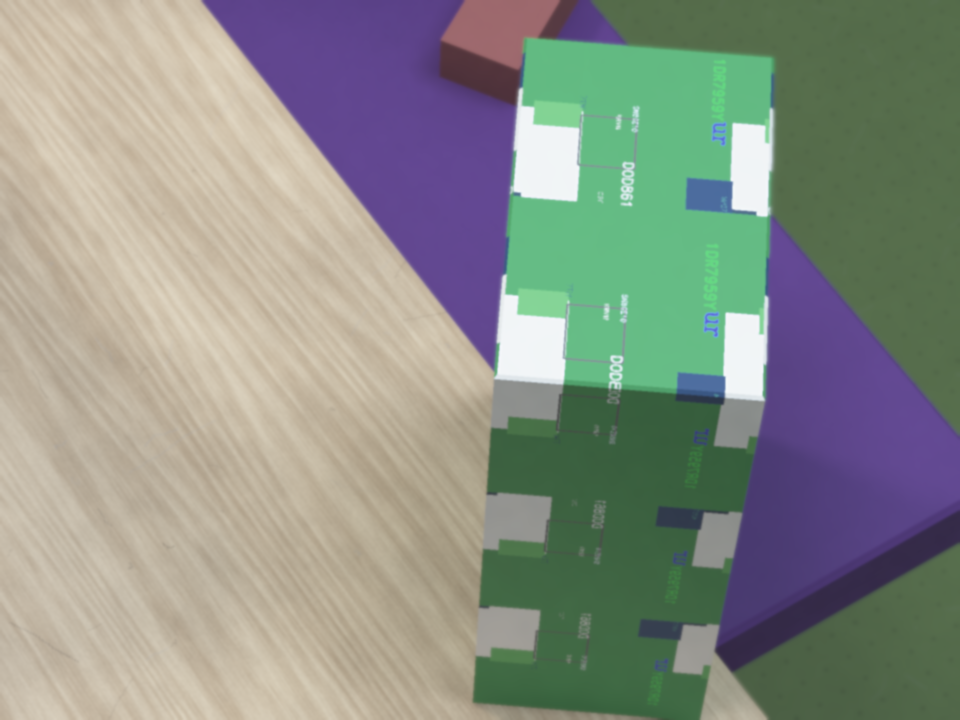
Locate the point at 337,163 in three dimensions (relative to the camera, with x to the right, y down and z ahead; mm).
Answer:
(-43, -60, 920)

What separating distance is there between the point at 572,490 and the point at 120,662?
16.3cm

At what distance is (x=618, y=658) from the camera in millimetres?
788

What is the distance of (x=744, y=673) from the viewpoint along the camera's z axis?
1.742 metres

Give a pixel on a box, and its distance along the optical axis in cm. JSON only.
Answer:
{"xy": [624, 375], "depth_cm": 68.4}

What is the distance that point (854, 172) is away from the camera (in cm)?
194.8

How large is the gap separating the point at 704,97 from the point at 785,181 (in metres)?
1.222

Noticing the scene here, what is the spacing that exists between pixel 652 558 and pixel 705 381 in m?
0.075

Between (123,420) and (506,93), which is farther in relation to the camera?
(506,93)

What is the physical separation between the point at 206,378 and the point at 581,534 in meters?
0.174

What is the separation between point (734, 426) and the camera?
0.692 m

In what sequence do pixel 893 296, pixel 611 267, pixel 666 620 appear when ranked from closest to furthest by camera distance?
pixel 611 267 → pixel 666 620 → pixel 893 296

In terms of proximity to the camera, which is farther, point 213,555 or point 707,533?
point 213,555

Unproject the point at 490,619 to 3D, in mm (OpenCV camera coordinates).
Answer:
(3, 67, 776)

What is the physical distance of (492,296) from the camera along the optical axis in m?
0.894

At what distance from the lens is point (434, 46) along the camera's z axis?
947 millimetres

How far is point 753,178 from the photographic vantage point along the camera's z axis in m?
0.716

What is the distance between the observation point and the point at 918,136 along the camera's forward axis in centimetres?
196.6
